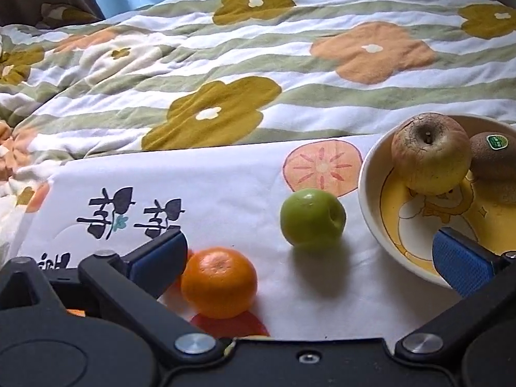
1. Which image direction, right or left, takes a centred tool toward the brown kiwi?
right
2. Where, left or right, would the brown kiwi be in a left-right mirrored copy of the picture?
left
